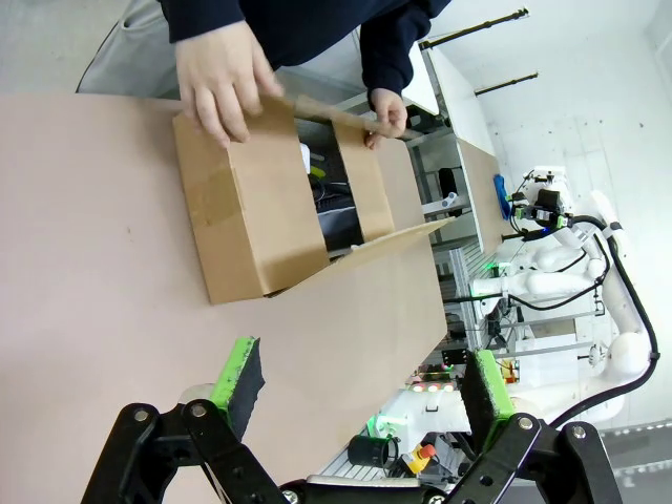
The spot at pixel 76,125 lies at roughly 0.344 metres from the camera.
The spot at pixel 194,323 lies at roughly 0.443 metres from the camera.
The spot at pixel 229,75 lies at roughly 0.339 metres from the camera.
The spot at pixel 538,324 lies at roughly 2.533 metres from the camera.
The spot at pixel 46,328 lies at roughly 0.293 metres from the camera.
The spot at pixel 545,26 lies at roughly 2.351 metres from the camera.
